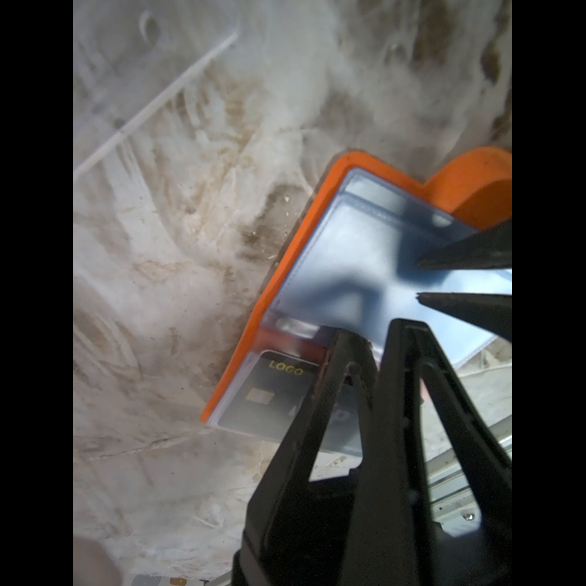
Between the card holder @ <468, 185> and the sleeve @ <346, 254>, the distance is four centimetres.
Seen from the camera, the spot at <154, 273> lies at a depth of ten centimetres.
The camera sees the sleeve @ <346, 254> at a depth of nine centimetres.
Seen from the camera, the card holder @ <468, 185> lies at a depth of eight centimetres.
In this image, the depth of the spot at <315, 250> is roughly nine centimetres.
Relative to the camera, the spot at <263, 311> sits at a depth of eleven centimetres.
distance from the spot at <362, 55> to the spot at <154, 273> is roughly ten centimetres
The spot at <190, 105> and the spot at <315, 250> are six centimetres apart.
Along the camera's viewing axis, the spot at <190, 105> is seven centimetres out.
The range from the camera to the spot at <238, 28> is six centimetres.
